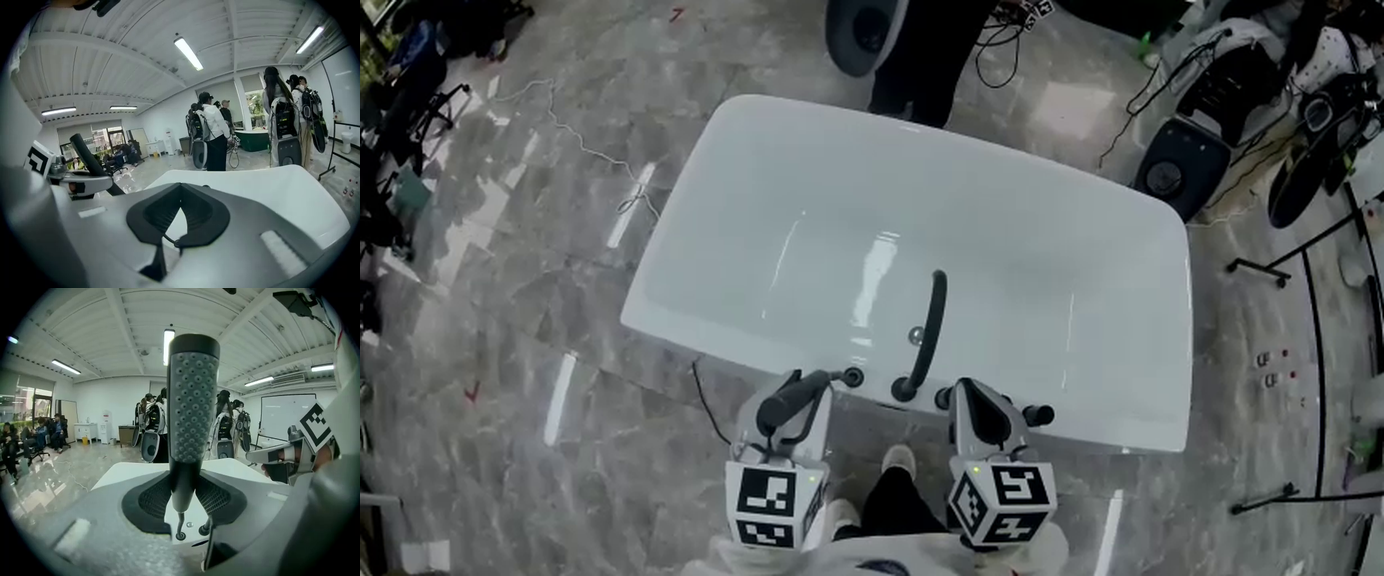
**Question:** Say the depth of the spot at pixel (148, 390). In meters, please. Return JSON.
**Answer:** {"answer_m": 2.89}

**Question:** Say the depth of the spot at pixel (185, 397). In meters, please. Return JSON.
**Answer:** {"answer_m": 0.05}

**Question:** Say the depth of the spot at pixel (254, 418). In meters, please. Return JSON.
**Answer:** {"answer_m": 3.37}

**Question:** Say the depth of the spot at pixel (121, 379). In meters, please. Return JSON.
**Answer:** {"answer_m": 2.54}

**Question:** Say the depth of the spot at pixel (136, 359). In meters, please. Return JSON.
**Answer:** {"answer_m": 1.71}

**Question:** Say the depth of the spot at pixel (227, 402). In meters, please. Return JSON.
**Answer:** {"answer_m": 1.21}

